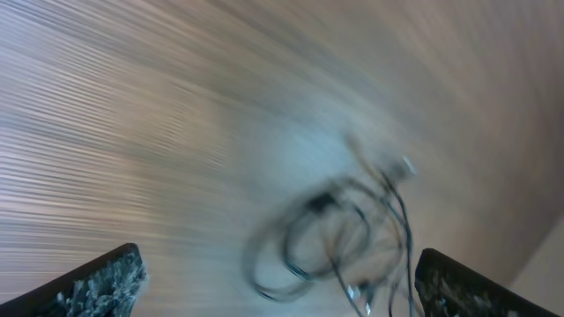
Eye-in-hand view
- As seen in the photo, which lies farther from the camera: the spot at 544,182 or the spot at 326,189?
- The spot at 544,182
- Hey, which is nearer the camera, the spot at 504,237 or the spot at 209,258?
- The spot at 209,258
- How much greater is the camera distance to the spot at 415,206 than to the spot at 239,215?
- 0.123 m
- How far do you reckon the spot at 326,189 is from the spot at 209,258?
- 0.116 m
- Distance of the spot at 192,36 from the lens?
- 0.159 m
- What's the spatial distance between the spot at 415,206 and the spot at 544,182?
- 0.393 m
